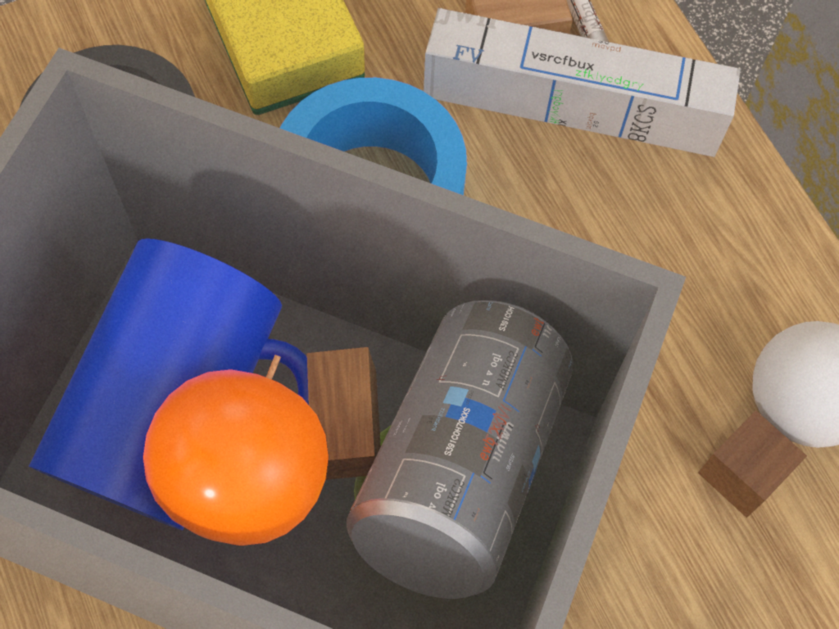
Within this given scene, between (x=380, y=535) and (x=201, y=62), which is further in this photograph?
(x=201, y=62)

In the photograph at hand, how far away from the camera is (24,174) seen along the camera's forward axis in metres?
0.541

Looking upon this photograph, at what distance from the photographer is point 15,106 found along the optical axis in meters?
0.735

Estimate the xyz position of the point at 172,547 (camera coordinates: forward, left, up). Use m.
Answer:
(0.624, 0.128, -0.121)

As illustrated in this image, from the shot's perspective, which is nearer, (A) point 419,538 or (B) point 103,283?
(A) point 419,538

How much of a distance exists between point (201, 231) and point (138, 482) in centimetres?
18.2

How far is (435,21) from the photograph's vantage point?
2.335ft

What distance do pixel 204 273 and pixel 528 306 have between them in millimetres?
153

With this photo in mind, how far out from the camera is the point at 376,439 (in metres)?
0.533

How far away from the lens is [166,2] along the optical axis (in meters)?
0.769

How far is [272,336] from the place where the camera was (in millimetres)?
674

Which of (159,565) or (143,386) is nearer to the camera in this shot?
(159,565)

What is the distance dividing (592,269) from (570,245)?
0.046 feet

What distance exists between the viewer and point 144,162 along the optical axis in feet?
1.963

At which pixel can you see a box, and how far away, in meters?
[580, 82], 0.696 meters

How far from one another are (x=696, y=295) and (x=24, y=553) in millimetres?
389

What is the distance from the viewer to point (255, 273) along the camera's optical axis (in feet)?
2.198

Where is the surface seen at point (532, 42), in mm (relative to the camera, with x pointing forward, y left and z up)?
(707, -67, 160)

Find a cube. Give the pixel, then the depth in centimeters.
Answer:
(751, 463), 61.7 centimeters
